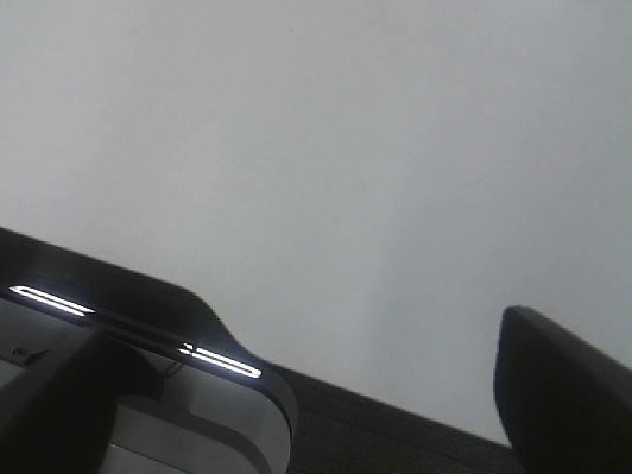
[request] Checking: how far is the spot at (200, 46) from my camera right now, in inches?
[reply] Somewhere near 13.7 inches.
[request] how far between the spot at (202, 25) and the spot at (290, 65)
Answer in inches.
[reply] About 2.3 inches apart.
[request] Distance of the spot at (400, 95) from the lens, in inches?
[reply] It's 13.4 inches away.
[request] At what distance from the camera does the spot at (202, 25) appear, in inches?
[reply] That's 13.7 inches.
[request] Range to the spot at (20, 195), in inches?
[reply] It's 14.0 inches away.
[request] Looking at this photo, what's the depth of the spot at (290, 65), in inches?
[reply] That's 13.6 inches.
[request] Camera distance of the spot at (537, 82), in inches?
[reply] It's roughly 13.2 inches from the lens.
[request] Say the depth of the spot at (409, 147). Answer in inches.
[reply] 13.4 inches or so.
